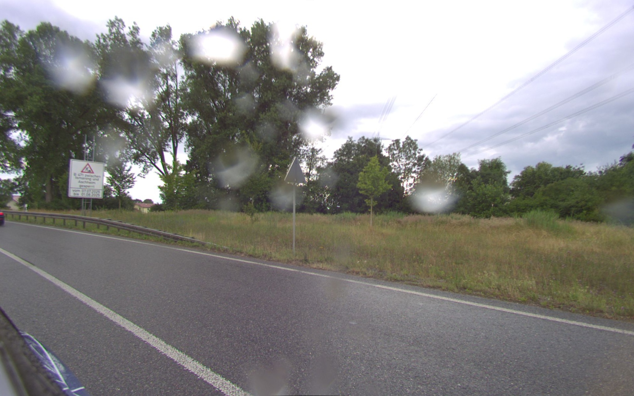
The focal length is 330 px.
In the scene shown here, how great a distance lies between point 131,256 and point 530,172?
4335 centimetres

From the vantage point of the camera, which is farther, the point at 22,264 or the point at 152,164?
the point at 152,164

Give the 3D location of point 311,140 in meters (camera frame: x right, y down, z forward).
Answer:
(-0.09, -7.70, 46.20)

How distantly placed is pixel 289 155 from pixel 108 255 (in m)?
35.8

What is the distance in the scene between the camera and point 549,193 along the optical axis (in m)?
30.3

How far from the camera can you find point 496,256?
9480 millimetres

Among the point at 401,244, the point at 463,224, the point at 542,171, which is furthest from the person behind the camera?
the point at 542,171

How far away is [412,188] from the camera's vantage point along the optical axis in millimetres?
40149

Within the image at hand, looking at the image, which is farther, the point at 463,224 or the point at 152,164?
the point at 152,164

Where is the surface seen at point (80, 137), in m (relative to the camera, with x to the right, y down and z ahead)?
(-41.20, -10.27, 58.71)

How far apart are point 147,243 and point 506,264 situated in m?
12.2

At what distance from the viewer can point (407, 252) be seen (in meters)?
11.2

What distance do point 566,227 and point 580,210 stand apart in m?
11.3

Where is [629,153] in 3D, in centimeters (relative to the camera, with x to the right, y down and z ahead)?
(3487, -460, 3617)

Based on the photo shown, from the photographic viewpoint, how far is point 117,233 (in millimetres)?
15117

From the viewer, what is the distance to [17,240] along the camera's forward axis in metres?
13.4

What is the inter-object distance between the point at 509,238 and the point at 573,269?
8.35 meters

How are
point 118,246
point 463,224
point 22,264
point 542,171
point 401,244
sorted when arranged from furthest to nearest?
point 542,171
point 463,224
point 401,244
point 118,246
point 22,264

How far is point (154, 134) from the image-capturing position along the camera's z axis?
162ft

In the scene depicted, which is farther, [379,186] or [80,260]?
[379,186]

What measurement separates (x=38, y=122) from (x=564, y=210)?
63.9m

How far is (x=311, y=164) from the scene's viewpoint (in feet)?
150

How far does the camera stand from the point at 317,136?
161 ft
